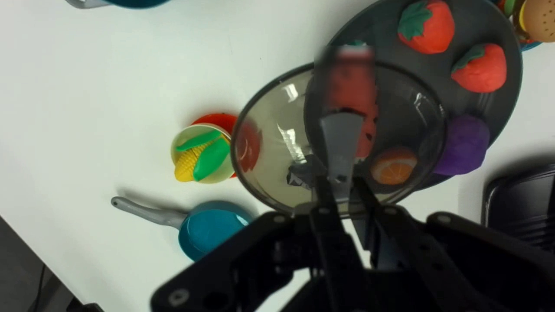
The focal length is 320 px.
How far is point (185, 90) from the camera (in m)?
0.384
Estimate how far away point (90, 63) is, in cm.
36.3
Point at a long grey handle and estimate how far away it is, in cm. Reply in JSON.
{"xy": [168, 218], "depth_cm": 45.6}
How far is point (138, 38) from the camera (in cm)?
35.2
